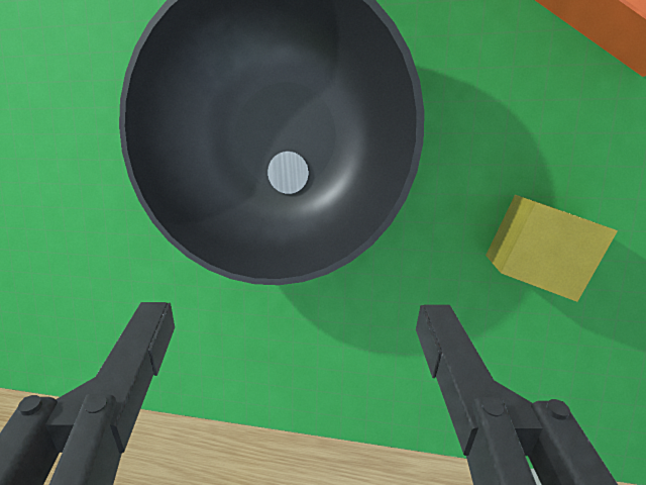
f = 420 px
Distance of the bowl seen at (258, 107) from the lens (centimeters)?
About 22 centimeters
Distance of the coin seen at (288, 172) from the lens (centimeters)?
About 22 centimeters
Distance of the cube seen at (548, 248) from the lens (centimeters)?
About 18 centimeters
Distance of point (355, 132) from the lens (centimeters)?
About 21 centimeters
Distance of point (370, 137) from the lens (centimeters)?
About 21 centimeters
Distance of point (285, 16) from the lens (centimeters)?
About 19 centimeters
